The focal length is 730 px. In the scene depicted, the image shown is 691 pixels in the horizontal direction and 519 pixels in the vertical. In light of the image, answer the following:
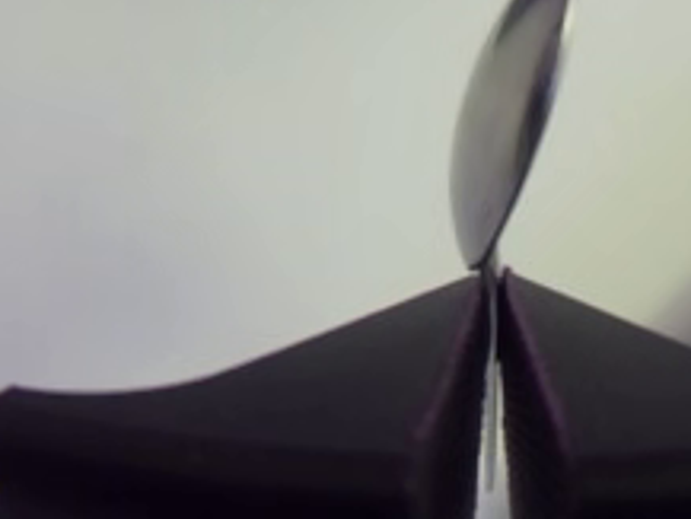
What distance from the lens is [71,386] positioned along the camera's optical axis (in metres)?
0.230

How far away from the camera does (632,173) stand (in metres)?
0.284

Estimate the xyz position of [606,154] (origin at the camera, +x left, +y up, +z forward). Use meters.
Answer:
(-0.108, 0.042, 0.285)

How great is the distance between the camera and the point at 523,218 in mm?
271

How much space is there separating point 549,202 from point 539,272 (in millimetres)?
30

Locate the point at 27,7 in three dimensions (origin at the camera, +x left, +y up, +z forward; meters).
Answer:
(0.135, 0.093, 0.265)

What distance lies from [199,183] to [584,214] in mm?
148

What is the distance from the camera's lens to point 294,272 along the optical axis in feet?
0.829

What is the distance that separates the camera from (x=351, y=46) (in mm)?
282

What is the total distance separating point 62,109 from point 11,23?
0.048m

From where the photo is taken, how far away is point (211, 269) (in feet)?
0.817

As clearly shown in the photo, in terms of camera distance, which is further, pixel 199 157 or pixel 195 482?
pixel 199 157

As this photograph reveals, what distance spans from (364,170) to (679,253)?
0.133 m

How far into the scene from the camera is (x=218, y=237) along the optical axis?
0.252 m

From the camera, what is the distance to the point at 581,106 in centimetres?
29.1

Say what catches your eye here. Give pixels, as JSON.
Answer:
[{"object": "shiny metal spoon", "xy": [517, 109]}]

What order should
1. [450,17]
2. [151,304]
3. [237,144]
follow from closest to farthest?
1. [151,304]
2. [237,144]
3. [450,17]

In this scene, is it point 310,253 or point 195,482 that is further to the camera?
point 310,253
